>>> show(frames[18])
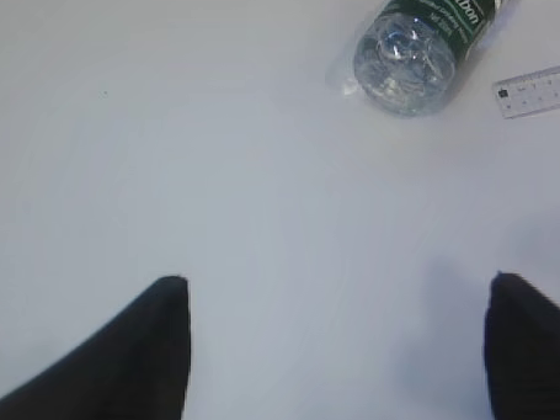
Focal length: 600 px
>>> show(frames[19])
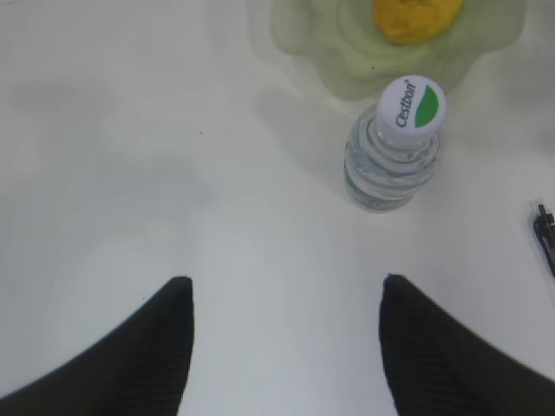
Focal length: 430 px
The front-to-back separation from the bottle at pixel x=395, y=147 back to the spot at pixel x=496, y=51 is 162 mm.
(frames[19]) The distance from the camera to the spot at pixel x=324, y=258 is 372 mm.
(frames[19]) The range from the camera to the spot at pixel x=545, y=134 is 363 mm.
